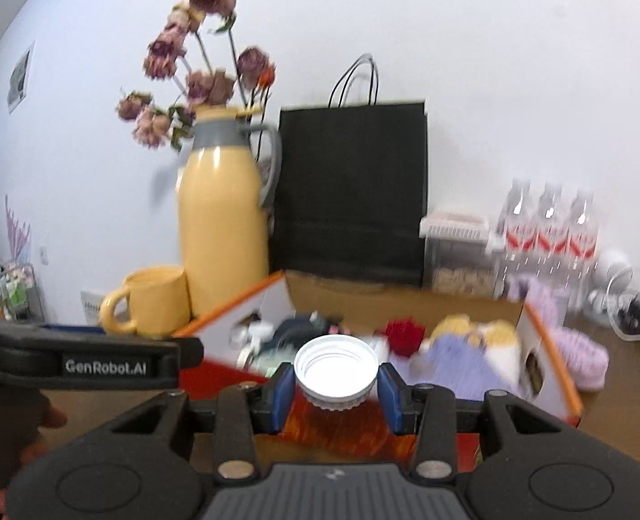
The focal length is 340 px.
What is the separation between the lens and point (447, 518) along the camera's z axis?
3.8 centimetres

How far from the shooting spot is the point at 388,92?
0.562m

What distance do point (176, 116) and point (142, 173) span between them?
32.6 centimetres

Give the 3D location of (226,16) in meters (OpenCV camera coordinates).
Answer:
(-0.136, -0.351, 0.374)

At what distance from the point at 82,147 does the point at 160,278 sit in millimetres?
851

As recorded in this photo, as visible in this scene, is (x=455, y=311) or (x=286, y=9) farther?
(x=286, y=9)

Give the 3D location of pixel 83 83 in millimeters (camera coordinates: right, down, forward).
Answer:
(-851, -657, 857)

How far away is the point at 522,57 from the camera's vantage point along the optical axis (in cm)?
44.9

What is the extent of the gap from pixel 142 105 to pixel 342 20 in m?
0.436

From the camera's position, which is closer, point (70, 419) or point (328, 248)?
point (70, 419)

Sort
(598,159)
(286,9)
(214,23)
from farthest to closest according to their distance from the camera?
(214,23)
(286,9)
(598,159)

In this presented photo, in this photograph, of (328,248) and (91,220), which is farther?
(91,220)

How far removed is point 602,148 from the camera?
16.90 inches

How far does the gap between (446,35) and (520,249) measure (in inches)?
16.37

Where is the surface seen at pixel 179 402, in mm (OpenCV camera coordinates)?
(-40, 39, 82)

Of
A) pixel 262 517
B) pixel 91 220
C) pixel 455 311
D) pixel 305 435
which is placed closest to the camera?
pixel 262 517

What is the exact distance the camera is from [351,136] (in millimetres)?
507

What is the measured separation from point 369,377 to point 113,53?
119.1cm

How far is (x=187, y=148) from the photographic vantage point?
0.750 meters

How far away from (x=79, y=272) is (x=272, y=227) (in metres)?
0.983

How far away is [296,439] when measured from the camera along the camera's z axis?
0.763 feet

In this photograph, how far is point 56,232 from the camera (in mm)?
1091

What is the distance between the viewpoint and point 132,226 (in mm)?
882
